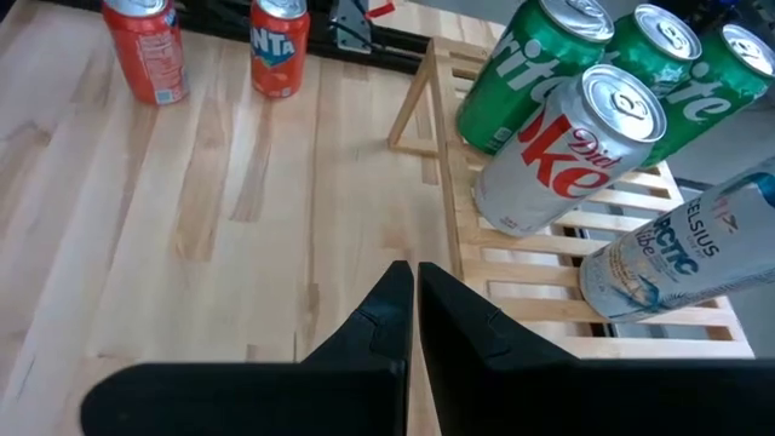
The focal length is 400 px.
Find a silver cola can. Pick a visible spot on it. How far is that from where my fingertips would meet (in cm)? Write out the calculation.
Where the fingertips would meet: at (423, 281), depth ≈ 10.9 cm
Silver cola can: at (583, 141), depth ≈ 21.1 cm
Forward = object depth − fingertip depth = 21.1 − 10.9 = 10.2 cm
Right of the fingertips ≈ 9.7 cm
Down from the fingertips ≈ -5.8 cm
Straight-line distance = √(forward² + right² + down²) = √(10.2² + 9.7² + (-5.8)²) = 15.2 cm
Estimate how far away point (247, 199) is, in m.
0.440
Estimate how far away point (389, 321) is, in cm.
7.1
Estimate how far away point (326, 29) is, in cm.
56.4
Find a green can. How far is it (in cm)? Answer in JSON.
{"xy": [558, 32], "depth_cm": 24.1}
